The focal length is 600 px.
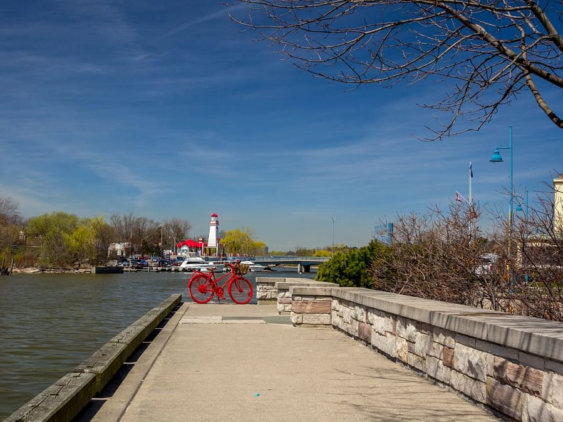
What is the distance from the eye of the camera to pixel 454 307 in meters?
7.46

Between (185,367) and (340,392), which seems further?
(185,367)

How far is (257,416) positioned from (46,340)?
13.5 m

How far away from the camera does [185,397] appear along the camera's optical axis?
6.25 m

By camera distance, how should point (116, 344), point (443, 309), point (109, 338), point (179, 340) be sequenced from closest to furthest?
point (443, 309) → point (116, 344) → point (179, 340) → point (109, 338)

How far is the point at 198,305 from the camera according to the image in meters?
19.4

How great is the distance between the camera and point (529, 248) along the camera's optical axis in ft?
27.0

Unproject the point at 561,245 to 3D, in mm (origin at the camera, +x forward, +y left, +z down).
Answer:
(7616, -3515, 437)

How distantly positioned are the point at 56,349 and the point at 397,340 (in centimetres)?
1049

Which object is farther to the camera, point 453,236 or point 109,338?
point 109,338

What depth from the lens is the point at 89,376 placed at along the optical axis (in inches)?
244

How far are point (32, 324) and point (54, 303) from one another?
1400 cm

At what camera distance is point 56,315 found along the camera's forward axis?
26856 millimetres

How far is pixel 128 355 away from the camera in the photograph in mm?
8618

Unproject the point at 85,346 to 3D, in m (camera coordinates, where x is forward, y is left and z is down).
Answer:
(15.81, 5.22, 3.61)

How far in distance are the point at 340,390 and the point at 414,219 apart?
7655 millimetres

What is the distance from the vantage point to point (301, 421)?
5.43 m

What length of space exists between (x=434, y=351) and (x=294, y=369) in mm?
1974

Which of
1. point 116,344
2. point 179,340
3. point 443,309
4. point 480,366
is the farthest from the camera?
point 179,340

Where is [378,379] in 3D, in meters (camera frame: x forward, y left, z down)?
(7.20, -1.16, 2.02)

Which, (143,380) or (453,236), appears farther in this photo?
(453,236)

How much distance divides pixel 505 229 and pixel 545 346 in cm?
567

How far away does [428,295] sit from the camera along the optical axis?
11.4 meters
